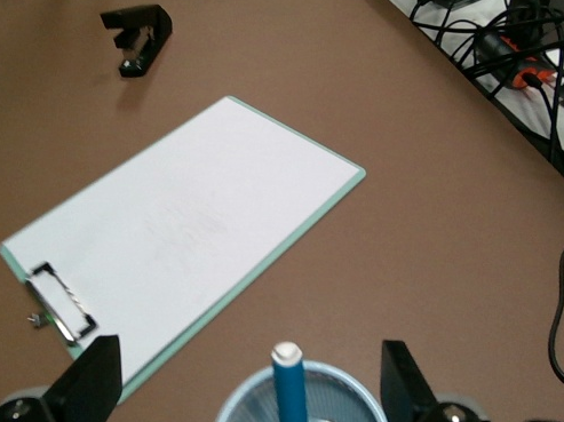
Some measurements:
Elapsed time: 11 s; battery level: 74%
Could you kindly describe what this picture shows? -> The picture looks down past two black gripper fingers at a brown surface with a clipboard holding white paper, a small black object, a light mesh container with a blue cylindrical item, and a tangle of black cables in a corner.
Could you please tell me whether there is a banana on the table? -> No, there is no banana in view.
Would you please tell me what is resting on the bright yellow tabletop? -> The tabletop is actually brown, and a clipboard with white paper, a small black object and a mesh container can be seen on it.
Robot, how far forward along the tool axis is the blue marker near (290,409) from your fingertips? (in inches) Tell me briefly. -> The blue marker near (290,409): 2.0 in.
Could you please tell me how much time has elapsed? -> The elapsed time is 11 s.
